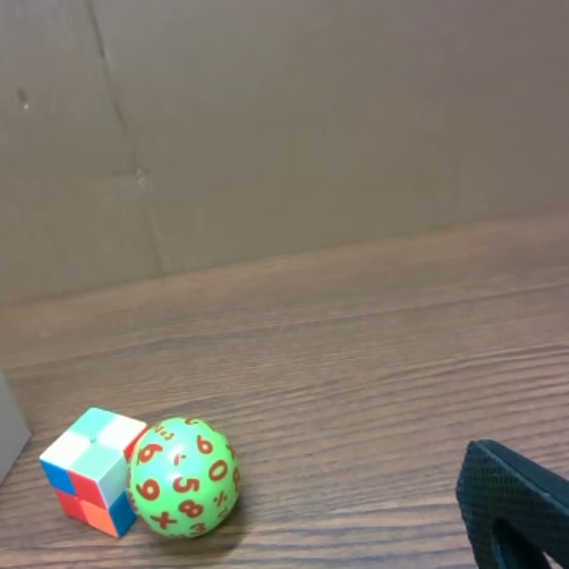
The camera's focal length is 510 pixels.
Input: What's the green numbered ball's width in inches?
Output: 2.4
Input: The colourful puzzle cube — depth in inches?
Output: 12.0
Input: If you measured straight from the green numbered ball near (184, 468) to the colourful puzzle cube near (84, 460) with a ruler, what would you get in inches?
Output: 2.7
